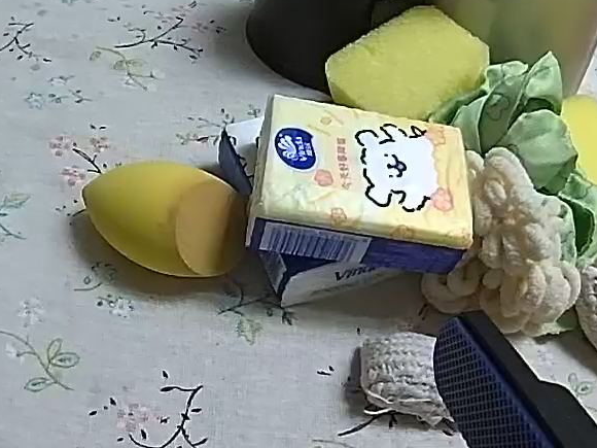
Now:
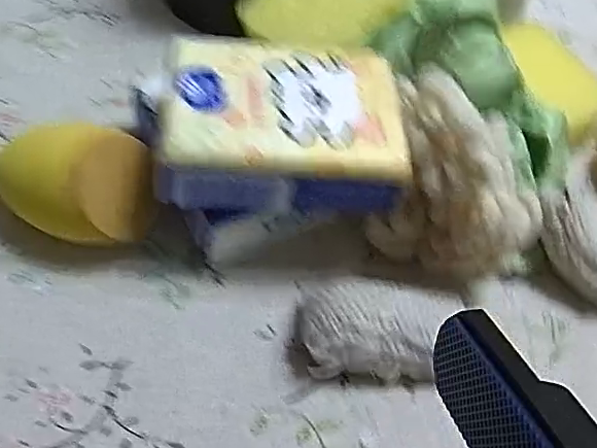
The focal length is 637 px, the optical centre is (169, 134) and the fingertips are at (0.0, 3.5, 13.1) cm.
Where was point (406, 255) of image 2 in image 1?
[456, 311]
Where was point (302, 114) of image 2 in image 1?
[383, 180]
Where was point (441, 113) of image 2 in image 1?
[504, 190]
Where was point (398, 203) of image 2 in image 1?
[457, 266]
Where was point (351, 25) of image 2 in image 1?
[430, 92]
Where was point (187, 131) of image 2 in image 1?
[281, 186]
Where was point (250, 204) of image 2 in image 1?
[327, 256]
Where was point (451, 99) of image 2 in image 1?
[514, 176]
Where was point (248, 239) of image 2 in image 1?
[319, 285]
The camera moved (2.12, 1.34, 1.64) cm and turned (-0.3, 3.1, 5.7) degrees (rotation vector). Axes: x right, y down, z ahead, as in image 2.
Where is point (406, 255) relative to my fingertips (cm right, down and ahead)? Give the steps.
Same point in image 1: (456, 311)
Lens distortion: too large to triangulate
Estimated depth ~ 20.7 cm
Right of the camera ~ 8.2 cm
Down from the camera ~ 4.2 cm
Offset = (right, down, depth) - fingertips = (8.2, 4.2, 20.7) - (0.0, 3.5, 13.1) = (8.2, 0.7, 7.6) cm
Would the fingertips close on that exact spot? no
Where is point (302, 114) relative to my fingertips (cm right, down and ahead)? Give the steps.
Same point in image 1: (383, 180)
Lens distortion: too large to triangulate
Estimated depth ~ 18.9 cm
Right of the camera = (x - centre x) * depth / focal length = (302 - 169) * 18.9 / 637 = 3.9 cm
Down from the camera = (y - centre y) * depth / focal length = (114 - 134) * 18.9 / 637 = -0.6 cm
Offset = (right, down, depth) - fingertips = (3.9, -0.6, 18.9) - (0.0, 3.5, 13.1) = (3.9, -4.1, 5.8) cm
Would the fingertips close on that exact spot? no
